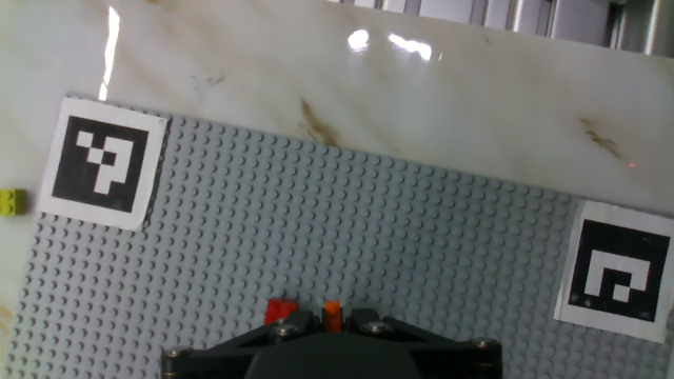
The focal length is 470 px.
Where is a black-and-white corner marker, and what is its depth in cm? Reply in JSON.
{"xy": [108, 137], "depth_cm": 28.8}
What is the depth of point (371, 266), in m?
0.280
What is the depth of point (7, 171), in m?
0.291
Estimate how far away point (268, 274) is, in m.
0.282
